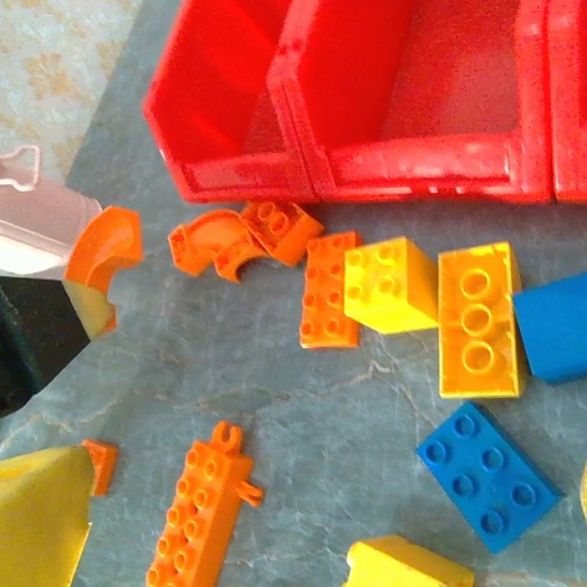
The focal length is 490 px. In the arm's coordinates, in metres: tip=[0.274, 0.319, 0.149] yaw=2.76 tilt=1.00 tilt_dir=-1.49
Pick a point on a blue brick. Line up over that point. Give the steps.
Blue brick: pixel (485, 473)
Spot straight below the gripper: (511, 480)
Offset right in the picture ≈ -0.010 m
Offset up in the picture ≈ 0.003 m
Picture right, in the arm's axes = (cos(yaw), sin(yaw)) = (cos(2.76), sin(2.76)) = (-0.928, 0.372)
Picture up, in the arm's axes = (-sin(yaw), cos(yaw)) = (-0.372, -0.928)
Move = offset right × picture right + offset up × picture up = -0.010 × (-0.928, 0.372) + 0.003 × (-0.372, -0.928) = (0.008, -0.007) m
New position = tip + move = (0.274, 0.319) + (0.008, -0.007) = (0.282, 0.312) m
Distance to move = √(0.008² + (-0.007)²) = 0.011 m
Lined up to begin with (within 0.02 m)? 0.011 < 0.02, so yes
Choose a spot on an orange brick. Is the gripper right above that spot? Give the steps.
Orange brick: pixel (325, 328)
Spot straight below the gripper: (511, 480)
Offset right in the picture ≈ -0.087 m
Offset up in the picture ≈ 0.075 m
Picture right, in the arm's axes = (cos(yaw), sin(yaw)) = (cos(2.76), sin(2.76)) = (-0.928, 0.372)
Picture up, in the arm's axes = (-sin(yaw), cos(yaw)) = (-0.372, -0.928)
Move = offset right × picture right + offset up × picture up = -0.087 × (-0.928, 0.372) + 0.075 × (-0.372, -0.928) = (0.053, -0.102) m
New position = tip + move = (0.274, 0.319) + (0.053, -0.102) = (0.327, 0.217) m
Distance to move = √(0.053² + (-0.102)²) = 0.115 m
Lined up (within 0.02 m)? 0.115 ≥ 0.02, so no
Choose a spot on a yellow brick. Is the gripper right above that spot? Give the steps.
Yellow brick: pixel (391, 279)
Spot straight below the gripper: (511, 480)
Offset right in the picture ≈ -0.033 m
Offset up in the picture ≈ 0.080 m
Picture right, in the arm's axes = (cos(yaw), sin(yaw)) = (cos(2.76), sin(2.76)) = (-0.928, 0.372)
Picture up, in the arm's axes = (-sin(yaw), cos(yaw)) = (-0.372, -0.928)
Move = offset right × picture right + offset up × picture up = -0.033 × (-0.928, 0.372) + 0.080 × (-0.372, -0.928) = (0.001, -0.087) m
New position = tip + move = (0.274, 0.319) + (0.001, -0.087) = (0.275, 0.232) m
Distance to move = √(0.001² + (-0.087)²) = 0.087 m
Lined up (within 0.02 m)? 0.087 ≥ 0.02, so no
